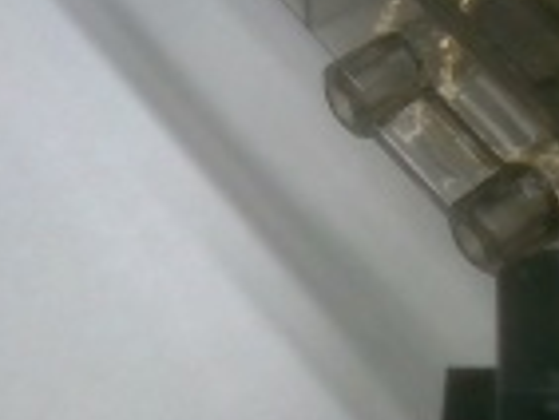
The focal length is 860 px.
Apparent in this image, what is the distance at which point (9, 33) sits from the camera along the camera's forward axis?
19.1 cm

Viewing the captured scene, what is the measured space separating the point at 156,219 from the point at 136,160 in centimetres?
1.4

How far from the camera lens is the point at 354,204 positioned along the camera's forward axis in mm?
166

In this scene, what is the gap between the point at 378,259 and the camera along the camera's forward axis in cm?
16.0

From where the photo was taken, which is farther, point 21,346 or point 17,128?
point 17,128

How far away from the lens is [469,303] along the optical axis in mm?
155

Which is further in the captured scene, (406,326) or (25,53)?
(25,53)

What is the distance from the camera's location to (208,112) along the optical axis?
0.587 feet

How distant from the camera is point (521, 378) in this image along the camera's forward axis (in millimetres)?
73

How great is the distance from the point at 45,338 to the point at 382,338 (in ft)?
0.185

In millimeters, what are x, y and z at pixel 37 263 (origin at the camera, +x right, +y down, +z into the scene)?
(-41, 10, 165)

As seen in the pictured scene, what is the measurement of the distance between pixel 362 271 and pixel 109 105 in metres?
0.060

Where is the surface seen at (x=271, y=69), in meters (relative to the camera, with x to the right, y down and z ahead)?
(-0.001, -0.029, 0.183)

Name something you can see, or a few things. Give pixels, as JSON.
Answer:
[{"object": "clear knob", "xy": [446, 152]}]

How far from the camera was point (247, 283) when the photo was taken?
0.160m

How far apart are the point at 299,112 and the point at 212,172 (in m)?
0.021

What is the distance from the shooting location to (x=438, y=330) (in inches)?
5.99

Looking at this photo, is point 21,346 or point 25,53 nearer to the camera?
point 21,346
